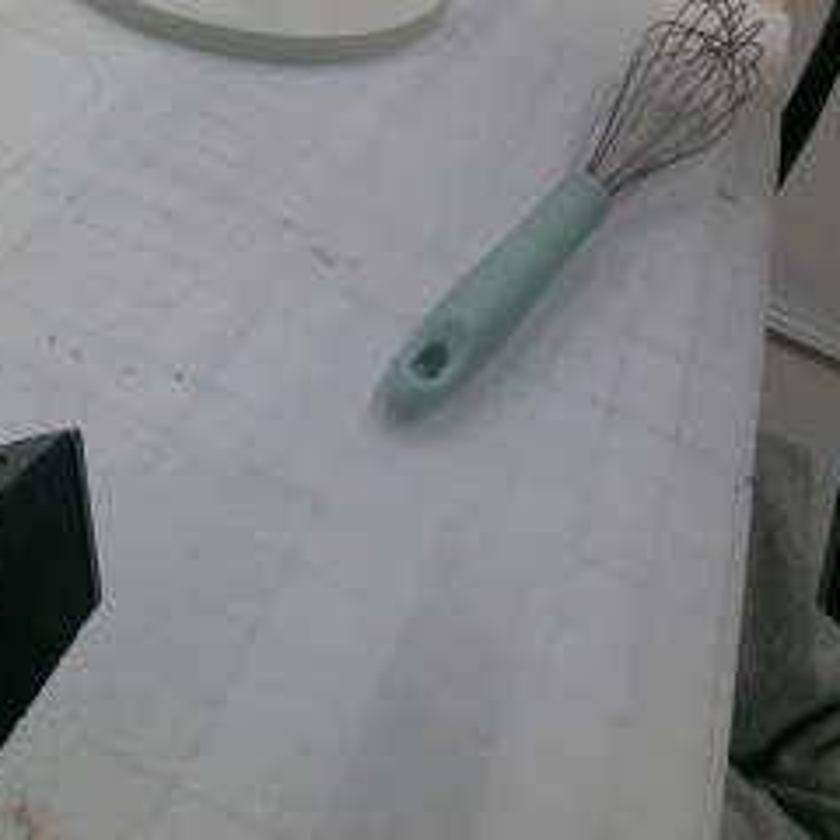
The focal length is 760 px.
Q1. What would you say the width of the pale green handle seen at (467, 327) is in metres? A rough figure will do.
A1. 0.02 meters

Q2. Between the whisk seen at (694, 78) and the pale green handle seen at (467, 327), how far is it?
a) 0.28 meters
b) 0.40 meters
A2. a) 0.28 meters

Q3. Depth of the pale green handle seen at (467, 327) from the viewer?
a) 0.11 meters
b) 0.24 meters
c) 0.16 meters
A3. b) 0.24 meters

